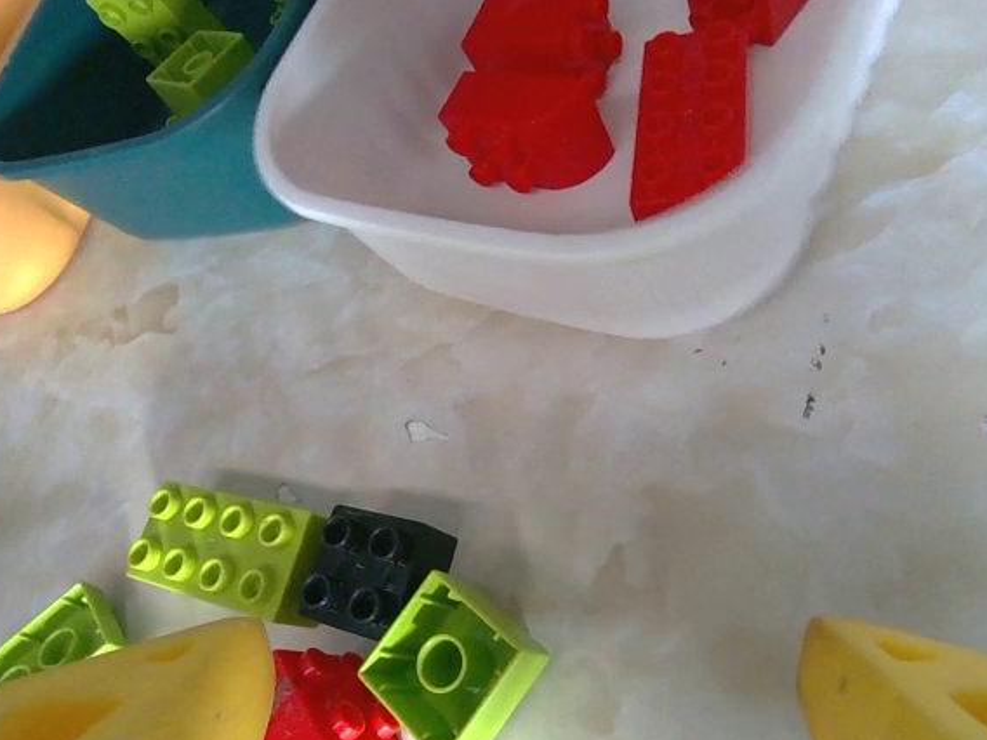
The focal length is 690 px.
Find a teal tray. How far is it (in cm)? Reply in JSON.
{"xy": [132, 179], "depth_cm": 24.0}
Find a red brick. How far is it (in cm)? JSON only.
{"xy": [324, 726], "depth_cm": 15.9}
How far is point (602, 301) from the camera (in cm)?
18.5
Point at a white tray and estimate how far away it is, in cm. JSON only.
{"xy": [671, 275], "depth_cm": 17.0}
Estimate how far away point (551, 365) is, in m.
0.21
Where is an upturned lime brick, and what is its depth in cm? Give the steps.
Location: (450, 666)
Edge pixels: (389, 627), (510, 715)
Size in pixels = sqrt((510 - 389)^2 + (715 - 627)^2) = 150 px
True size: about 3.6 cm
Depth = focal length * true size / size in pixels = 690 * 3.6 / 150 = 16.6 cm
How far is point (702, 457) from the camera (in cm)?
17.9
